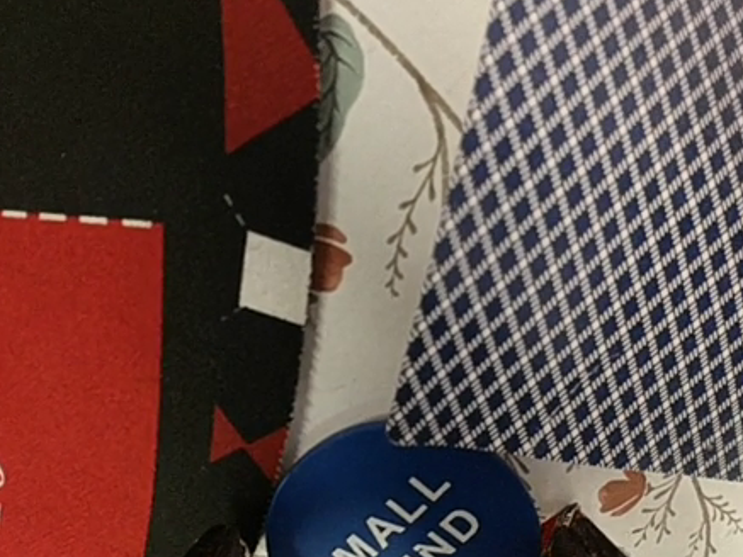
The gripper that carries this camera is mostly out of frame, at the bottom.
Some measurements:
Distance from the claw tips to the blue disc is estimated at 5 millimeters.
